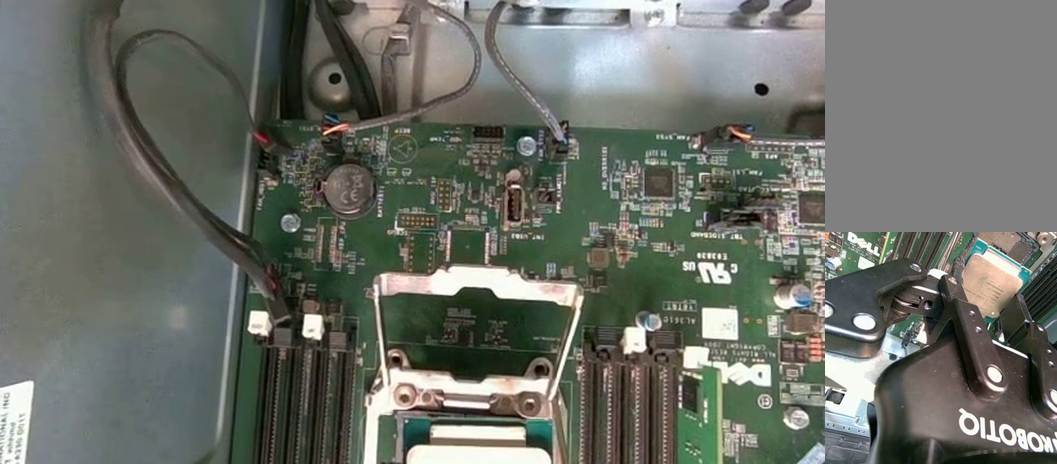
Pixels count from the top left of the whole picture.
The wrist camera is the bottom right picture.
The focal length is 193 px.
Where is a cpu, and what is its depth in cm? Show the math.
Pixel: (997, 278)
Edges: (965, 267), (1012, 296)
Size in the image = √((1012 − 965)² + (296 − 267)²) = 55 px
True size ≈ 3.7 cm
Distance = focal length × true size ÷ size in the image = 193 × 3.7 ÷ 55 = 13.0 cm
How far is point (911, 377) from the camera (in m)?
0.055
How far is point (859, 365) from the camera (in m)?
0.060
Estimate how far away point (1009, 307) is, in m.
0.134
